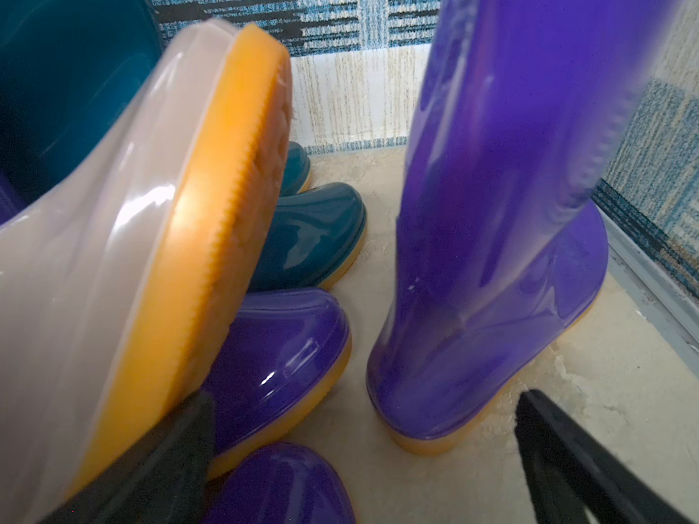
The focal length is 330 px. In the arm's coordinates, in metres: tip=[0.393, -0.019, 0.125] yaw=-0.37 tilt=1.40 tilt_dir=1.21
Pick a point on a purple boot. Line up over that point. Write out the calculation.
Purple boot: pixel (303, 328)
Spot straight below the gripper: below the picture
Gap right in the picture ≈ -0.036 m
Gap up in the picture ≈ 0.061 m
Picture right, in the arm's axes = (cos(yaw), sin(yaw)) = (cos(-0.37), sin(-0.37)) = (0.932, -0.362)
Picture up, in the arm's axes = (-sin(yaw), cos(yaw)) = (0.362, 0.932)
Move = gap right × picture right + gap up × picture up = -0.036 × (0.932, -0.362) + 0.061 × (0.362, 0.932) = (-0.011, 0.070) m
Goal = tip + move = (0.393, -0.019) + (-0.011, 0.070) = (0.382, 0.051) m
Distance to move = √((-0.011)² + 0.070²) = 0.071 m
Lined up already (within 0.02 m)? 0.071 ≥ 0.02, so no
